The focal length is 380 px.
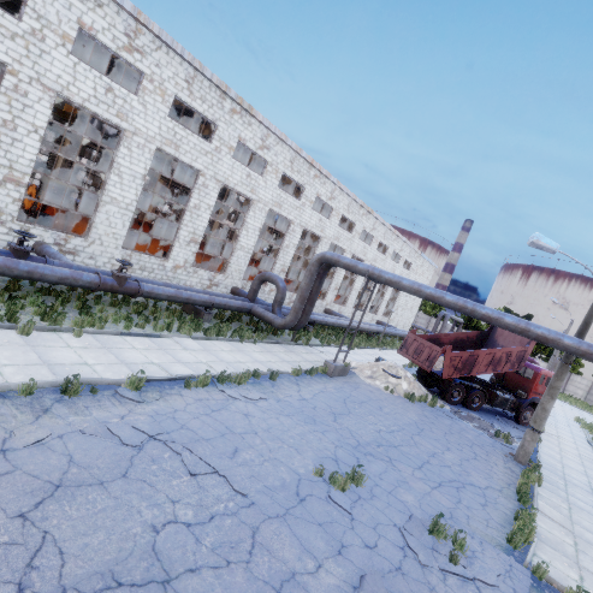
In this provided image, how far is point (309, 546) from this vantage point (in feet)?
21.3

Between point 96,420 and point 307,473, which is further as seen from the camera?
point 307,473

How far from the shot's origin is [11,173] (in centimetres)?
1400

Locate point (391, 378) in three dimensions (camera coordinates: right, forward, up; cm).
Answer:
(487, 1997, -420)

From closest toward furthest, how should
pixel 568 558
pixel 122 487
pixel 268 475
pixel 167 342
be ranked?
1. pixel 122 487
2. pixel 268 475
3. pixel 568 558
4. pixel 167 342

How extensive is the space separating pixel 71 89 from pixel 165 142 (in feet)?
14.5

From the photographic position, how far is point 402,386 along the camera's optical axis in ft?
65.2

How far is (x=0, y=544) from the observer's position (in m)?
4.48

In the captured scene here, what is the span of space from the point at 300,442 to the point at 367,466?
1.92m

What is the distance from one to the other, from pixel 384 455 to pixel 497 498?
3.61 m

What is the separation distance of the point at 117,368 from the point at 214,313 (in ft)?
36.7

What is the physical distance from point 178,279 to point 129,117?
864cm

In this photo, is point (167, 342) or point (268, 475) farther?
point (167, 342)

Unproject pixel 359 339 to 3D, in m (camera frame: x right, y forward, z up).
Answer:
(5.12, 31.88, -3.56)

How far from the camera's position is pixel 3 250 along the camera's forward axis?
11900mm

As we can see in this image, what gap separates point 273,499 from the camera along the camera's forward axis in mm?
7325

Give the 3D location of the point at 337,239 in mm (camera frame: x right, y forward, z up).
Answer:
(3544, 33686, 4954)

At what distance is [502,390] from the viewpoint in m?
23.6

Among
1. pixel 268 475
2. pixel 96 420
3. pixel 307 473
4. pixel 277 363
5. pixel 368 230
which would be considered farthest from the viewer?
pixel 368 230

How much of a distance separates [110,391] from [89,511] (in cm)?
374

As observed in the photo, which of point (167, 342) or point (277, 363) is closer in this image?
point (167, 342)

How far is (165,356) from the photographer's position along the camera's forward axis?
12.2 meters

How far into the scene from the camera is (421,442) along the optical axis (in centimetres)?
1383
